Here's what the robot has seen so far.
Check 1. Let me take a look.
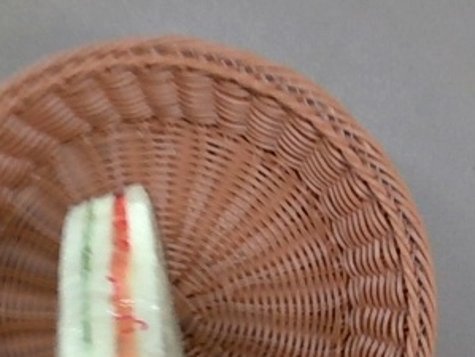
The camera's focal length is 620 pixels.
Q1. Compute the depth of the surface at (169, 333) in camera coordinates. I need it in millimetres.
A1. Approximately 288 mm.

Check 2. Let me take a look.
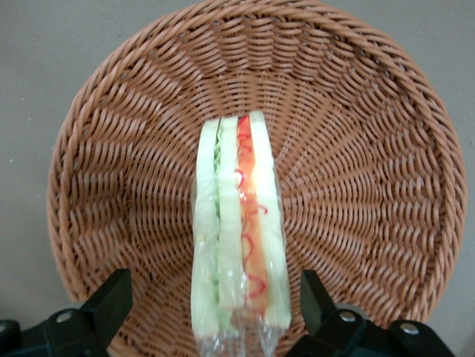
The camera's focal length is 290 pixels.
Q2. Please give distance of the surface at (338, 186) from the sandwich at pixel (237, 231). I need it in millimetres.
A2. Approximately 124 mm.

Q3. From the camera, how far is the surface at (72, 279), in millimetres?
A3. Approximately 202 mm.

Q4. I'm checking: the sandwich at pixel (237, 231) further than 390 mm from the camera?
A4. No.

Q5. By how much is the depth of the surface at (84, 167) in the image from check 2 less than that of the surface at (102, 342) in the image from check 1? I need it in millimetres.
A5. 71 mm.

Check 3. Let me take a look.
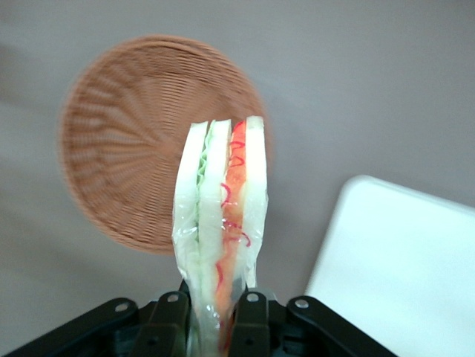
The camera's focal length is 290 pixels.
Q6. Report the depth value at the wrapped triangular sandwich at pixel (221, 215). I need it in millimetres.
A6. Approximately 136 mm.

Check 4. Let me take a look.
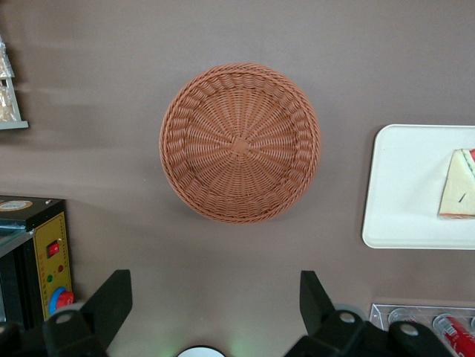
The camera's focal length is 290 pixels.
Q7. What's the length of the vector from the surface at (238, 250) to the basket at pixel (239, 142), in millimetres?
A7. Approximately 239 mm.

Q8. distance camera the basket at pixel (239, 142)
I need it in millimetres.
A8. Approximately 566 mm.

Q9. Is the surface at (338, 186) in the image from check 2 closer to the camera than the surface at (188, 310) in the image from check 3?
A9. No.

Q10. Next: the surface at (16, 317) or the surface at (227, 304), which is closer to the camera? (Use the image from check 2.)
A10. The surface at (227, 304).

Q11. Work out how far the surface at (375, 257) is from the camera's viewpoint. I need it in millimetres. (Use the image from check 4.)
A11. Approximately 641 mm.

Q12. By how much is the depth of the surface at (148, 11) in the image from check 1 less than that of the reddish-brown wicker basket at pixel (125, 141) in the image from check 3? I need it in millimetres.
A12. 65 mm.

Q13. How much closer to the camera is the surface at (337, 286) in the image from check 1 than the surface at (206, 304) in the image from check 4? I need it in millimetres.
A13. 313 mm.

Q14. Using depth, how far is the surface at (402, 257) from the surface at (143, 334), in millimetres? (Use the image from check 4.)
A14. Approximately 634 mm.

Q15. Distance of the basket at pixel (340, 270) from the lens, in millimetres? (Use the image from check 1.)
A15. Approximately 361 mm.

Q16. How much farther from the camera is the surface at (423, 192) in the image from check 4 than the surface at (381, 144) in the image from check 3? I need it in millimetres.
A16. 177 mm.

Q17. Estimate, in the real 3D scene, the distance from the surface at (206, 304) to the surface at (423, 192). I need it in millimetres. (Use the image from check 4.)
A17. Approximately 540 mm.

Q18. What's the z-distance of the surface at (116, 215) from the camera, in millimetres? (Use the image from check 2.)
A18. Approximately 235 mm.

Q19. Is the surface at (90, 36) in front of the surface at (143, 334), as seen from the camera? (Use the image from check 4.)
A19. Yes.

